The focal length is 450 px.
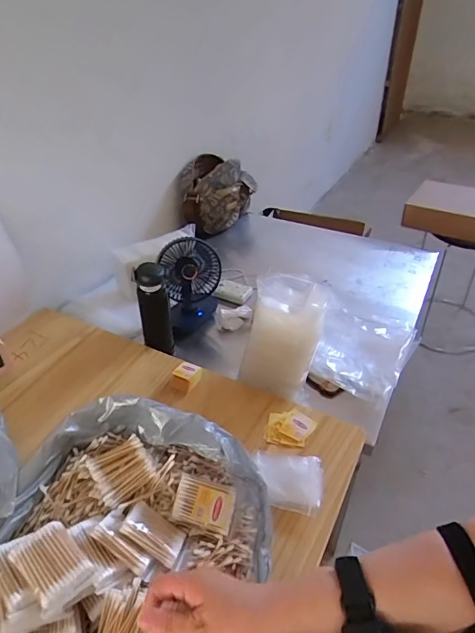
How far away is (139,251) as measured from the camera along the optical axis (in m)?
1.136

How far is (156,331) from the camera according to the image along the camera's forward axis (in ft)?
3.233

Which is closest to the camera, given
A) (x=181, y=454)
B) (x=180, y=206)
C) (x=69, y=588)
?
(x=69, y=588)

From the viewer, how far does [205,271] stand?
3.604 ft

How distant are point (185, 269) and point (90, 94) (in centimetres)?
53.7

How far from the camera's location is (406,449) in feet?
4.503

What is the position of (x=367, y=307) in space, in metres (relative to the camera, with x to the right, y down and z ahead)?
(0.335, -0.022, 1.151)

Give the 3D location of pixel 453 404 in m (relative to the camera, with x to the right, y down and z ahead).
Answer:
(0.745, 0.303, 1.535)

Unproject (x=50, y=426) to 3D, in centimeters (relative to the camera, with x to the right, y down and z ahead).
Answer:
(-34.4, 20.3, 81.9)

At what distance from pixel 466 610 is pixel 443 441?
113.6 cm

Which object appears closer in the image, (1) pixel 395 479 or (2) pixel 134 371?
(2) pixel 134 371

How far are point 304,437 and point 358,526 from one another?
23.04 inches

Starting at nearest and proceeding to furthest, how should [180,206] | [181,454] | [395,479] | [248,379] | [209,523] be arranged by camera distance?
[209,523] → [181,454] → [248,379] → [395,479] → [180,206]

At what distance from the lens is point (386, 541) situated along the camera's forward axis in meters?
1.158

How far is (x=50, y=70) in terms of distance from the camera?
1077mm

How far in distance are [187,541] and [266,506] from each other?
10.6 cm

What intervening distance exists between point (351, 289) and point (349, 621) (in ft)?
3.013

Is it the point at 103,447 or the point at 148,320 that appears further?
the point at 148,320

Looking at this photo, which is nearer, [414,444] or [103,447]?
[103,447]

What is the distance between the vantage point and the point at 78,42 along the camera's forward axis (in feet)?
3.192

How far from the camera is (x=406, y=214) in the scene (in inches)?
62.76

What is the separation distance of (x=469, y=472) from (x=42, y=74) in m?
1.575

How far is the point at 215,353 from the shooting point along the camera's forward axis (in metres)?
1.200
